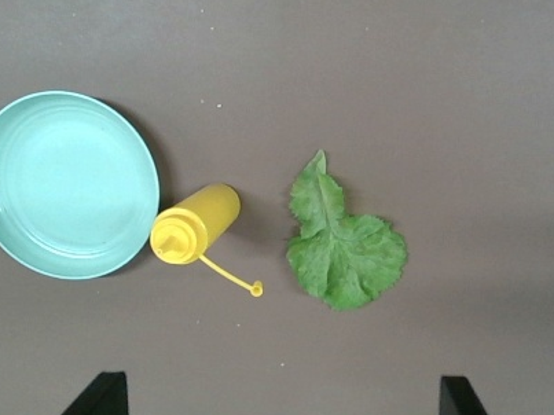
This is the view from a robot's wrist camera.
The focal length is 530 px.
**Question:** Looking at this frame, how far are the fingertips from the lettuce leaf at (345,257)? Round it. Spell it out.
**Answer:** forty centimetres

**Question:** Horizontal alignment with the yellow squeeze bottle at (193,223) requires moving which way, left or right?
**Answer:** left

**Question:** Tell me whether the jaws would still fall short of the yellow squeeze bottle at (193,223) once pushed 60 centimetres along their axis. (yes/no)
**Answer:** no

